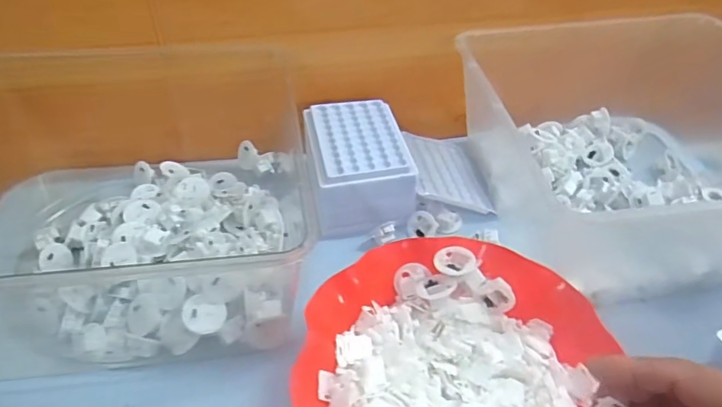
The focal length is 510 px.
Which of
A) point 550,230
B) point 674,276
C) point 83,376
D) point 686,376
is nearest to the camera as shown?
point 686,376

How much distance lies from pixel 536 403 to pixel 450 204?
0.23 m

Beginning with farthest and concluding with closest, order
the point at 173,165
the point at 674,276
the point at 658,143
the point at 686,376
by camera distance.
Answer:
1. the point at 658,143
2. the point at 173,165
3. the point at 674,276
4. the point at 686,376

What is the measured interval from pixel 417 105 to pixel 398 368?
0.38 metres

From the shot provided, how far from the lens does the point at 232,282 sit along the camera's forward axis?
40.2 cm

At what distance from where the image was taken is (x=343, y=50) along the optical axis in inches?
24.93

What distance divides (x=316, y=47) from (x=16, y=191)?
36.9 cm

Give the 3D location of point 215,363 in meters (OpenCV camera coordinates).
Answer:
(-0.119, 0.131, 0.420)

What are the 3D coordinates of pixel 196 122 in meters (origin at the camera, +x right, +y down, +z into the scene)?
(-0.187, -0.093, 0.584)

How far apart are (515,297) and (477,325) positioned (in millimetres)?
41

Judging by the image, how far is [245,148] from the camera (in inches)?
22.59

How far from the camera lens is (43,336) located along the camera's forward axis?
41.1 cm

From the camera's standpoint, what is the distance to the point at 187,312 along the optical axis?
1.284 feet

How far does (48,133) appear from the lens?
573 millimetres

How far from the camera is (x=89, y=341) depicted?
1.328ft

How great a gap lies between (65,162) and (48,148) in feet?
0.09

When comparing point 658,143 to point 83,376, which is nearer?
point 83,376

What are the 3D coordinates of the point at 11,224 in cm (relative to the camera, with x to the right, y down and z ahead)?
(-35.7, 2.1, 52.4)

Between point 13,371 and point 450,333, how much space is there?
333 mm

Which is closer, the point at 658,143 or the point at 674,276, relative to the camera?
the point at 674,276

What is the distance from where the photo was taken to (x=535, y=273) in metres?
0.41

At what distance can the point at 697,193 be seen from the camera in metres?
0.50

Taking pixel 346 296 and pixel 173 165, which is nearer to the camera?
pixel 346 296
